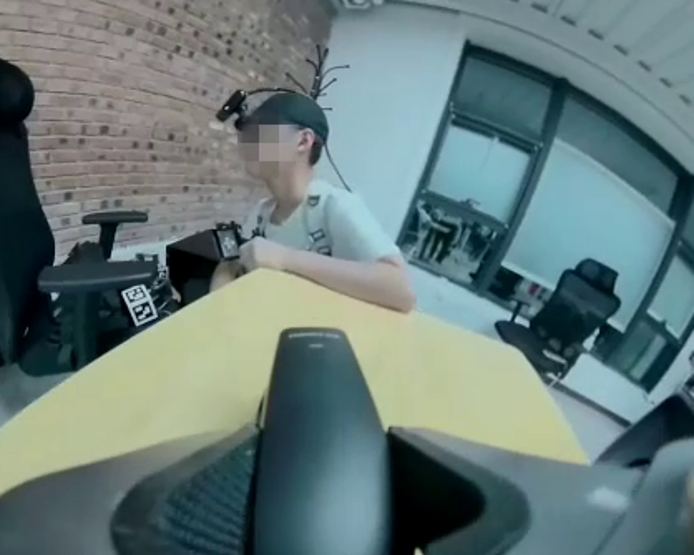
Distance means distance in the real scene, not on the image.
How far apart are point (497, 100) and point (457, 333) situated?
2472mm

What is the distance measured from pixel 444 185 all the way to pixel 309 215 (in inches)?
78.89

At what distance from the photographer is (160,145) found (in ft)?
3.425

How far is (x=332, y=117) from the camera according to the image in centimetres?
212.2

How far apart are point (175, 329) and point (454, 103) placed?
2700mm

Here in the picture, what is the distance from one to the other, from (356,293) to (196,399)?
0.371 meters

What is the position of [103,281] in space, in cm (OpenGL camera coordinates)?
(-43.1, 0.5, -32.8)

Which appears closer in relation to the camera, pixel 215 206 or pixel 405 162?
pixel 215 206

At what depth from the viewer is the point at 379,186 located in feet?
7.209

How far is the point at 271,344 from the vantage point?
0.287m

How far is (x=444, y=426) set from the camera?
24.2 cm

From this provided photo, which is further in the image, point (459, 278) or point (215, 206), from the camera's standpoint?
point (459, 278)

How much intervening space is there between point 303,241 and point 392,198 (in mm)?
1718

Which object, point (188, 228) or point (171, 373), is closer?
point (171, 373)

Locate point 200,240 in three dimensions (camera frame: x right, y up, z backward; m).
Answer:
(-0.731, 0.204, -1.132)

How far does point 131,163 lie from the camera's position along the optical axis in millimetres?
937

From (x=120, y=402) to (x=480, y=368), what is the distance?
49.0 cm

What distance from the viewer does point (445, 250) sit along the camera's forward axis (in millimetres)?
2384

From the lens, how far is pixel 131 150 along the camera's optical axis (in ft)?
2.979

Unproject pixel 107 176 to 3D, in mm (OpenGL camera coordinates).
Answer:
(-1096, 513, -838)

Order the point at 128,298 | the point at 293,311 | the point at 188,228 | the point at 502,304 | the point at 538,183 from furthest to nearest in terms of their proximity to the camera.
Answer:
the point at 502,304 > the point at 538,183 > the point at 188,228 > the point at 128,298 > the point at 293,311

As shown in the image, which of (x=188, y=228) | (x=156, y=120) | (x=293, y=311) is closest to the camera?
(x=293, y=311)

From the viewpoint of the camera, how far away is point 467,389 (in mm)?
320
